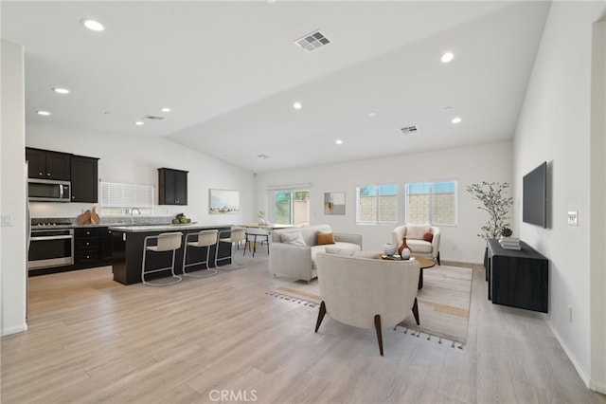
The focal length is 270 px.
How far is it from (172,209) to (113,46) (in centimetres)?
539

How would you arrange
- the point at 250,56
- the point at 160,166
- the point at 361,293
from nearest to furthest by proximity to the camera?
the point at 361,293
the point at 250,56
the point at 160,166

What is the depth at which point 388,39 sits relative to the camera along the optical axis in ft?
10.3

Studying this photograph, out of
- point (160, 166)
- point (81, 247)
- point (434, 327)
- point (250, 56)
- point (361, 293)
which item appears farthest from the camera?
point (160, 166)

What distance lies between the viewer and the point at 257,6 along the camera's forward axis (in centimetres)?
252

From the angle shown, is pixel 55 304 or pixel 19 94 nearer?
pixel 19 94

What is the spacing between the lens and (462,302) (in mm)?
3584

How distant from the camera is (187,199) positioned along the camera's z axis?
8.19 m

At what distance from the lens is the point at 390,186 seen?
24.6 feet

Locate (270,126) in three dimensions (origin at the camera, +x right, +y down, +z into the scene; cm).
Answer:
(-77, -176, 631)

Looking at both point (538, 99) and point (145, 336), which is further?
point (538, 99)

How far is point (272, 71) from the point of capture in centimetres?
379

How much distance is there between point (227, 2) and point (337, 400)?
3303 mm

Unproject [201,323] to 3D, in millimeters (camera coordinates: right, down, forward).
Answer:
(-1105, 1320, 2922)

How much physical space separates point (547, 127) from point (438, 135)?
299 centimetres

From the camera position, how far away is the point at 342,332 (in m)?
2.71

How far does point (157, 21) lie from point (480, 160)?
6634mm

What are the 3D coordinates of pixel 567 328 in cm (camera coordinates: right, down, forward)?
(230, 110, 234)

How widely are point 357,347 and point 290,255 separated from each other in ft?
7.63

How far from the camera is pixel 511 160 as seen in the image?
5902 mm

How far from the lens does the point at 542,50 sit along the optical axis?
127 inches

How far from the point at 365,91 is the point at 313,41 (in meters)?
1.63

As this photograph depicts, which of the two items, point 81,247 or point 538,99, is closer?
point 538,99
